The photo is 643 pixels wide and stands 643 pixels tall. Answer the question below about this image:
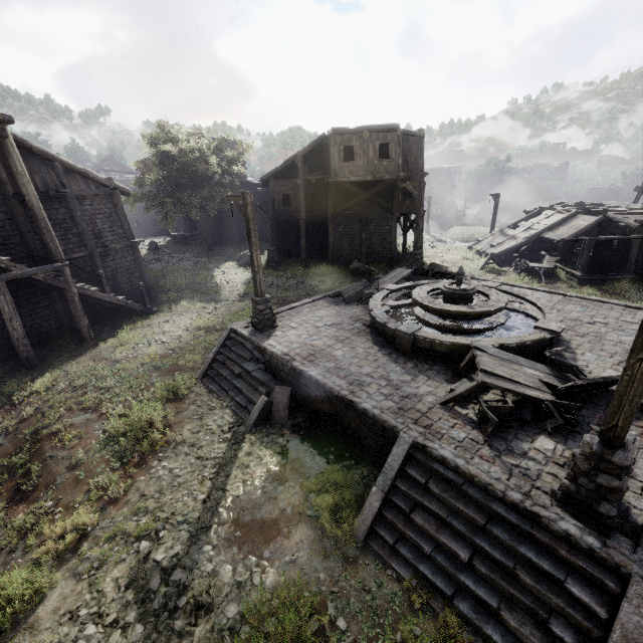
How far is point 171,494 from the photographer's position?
7.53 metres

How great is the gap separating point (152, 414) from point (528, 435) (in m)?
10.3

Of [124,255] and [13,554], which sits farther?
[124,255]

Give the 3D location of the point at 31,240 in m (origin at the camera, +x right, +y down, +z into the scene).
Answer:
(-13.20, -3.68, 14.64)

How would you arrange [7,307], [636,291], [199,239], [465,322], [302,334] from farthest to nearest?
[199,239], [636,291], [7,307], [302,334], [465,322]

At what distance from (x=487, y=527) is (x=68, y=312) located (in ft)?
63.9

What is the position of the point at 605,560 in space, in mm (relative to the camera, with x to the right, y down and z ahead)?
(3945, 3317, 4469)

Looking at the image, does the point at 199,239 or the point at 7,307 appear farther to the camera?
the point at 199,239

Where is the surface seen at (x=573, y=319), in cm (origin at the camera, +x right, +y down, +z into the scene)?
(908, -5, 1160)

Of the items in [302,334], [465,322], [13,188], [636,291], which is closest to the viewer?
[465,322]

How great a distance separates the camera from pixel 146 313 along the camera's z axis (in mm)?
18078

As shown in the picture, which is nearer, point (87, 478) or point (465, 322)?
point (87, 478)

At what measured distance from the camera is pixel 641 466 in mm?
5855

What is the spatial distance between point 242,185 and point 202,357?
85.3ft

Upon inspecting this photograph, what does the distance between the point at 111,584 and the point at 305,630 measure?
12.3ft

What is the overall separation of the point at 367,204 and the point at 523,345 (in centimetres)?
1885

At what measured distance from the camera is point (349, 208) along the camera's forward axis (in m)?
24.2

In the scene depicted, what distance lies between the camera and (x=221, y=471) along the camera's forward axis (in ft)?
26.5

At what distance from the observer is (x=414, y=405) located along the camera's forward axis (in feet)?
25.3

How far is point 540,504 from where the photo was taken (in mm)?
5172

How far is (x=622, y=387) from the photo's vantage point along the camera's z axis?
14.6 ft

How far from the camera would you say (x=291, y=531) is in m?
6.59

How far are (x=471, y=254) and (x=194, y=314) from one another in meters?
23.0
